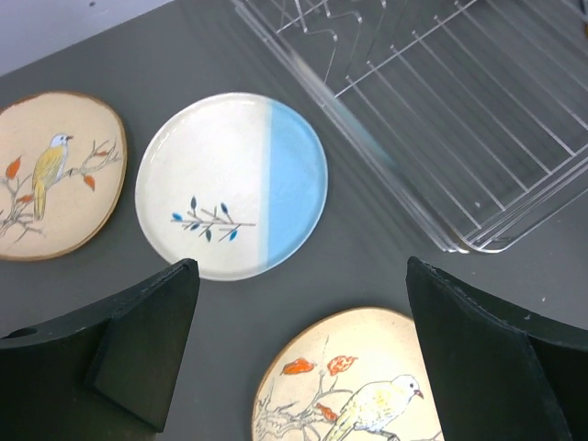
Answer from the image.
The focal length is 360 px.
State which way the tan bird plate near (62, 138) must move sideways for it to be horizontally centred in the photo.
right
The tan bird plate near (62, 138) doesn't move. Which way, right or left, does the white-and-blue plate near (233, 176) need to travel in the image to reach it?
left
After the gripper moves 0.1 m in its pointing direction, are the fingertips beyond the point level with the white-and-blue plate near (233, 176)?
No
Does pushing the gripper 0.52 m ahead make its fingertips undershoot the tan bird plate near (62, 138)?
No
